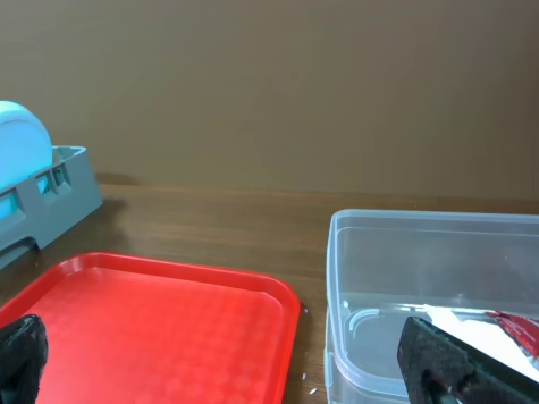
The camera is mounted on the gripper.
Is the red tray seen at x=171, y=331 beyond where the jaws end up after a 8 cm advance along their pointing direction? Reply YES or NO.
YES.

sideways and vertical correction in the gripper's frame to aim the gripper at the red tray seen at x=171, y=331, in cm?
5.0 cm left / 19.1 cm down.

